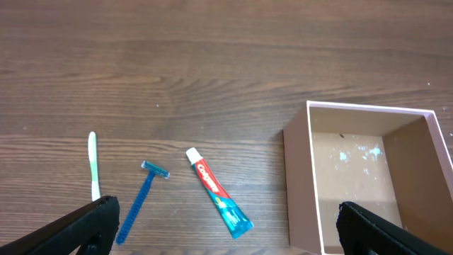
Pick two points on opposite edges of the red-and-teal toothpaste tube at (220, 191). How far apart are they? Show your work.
Real span ≈ 13.6 cm
Edges: (197, 151), (244, 232)
Span in pixels = √((244 − 197)² + (232 − 151)²) = 94 px
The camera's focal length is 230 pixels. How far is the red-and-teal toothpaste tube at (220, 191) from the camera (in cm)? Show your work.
Depth = focal length × real span ÷ span in pixels = 230 × 13.6 ÷ 94 = 33.3 cm
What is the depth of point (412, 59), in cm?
48.8
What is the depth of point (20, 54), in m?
0.408
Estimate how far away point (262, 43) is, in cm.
46.7
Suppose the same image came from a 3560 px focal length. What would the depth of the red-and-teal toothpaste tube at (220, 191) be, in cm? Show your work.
Depth = focal length × real span ÷ span in pixels = 3560 × 13.6 ÷ 94 = 515.1 cm
